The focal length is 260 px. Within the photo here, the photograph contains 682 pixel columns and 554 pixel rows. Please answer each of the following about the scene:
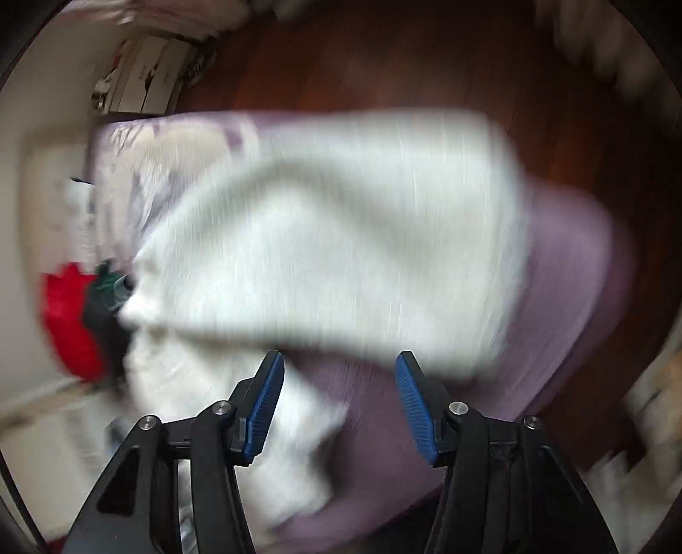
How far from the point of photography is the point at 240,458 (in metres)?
0.058

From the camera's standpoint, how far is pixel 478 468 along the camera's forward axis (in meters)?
0.045

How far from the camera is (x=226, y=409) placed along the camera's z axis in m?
0.070

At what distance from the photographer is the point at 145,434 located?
5.3 cm

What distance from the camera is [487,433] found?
0.187 ft

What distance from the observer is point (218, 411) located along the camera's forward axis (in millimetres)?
69

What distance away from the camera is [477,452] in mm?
51

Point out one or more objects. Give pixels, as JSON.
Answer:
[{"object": "bedspread", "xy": [567, 272]}, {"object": "jacket", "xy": [341, 238]}]

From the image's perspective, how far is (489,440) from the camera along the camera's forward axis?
55 millimetres

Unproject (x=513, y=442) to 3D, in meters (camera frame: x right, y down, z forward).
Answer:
(0.051, 0.046, 0.054)

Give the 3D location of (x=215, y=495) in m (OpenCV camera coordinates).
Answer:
(-0.027, 0.046, 0.039)
